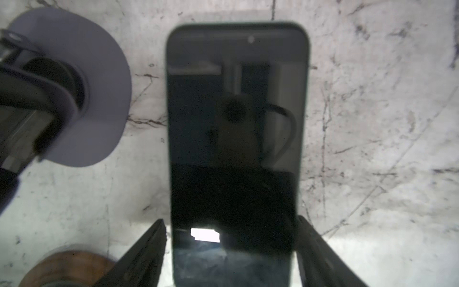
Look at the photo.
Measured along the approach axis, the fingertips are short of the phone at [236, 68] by 24 millimetres.
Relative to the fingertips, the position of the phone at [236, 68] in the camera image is higher.
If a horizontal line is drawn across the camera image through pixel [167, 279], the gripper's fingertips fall above it.
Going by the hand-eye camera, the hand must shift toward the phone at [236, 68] up.
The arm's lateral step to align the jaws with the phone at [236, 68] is 8 millimetres right.
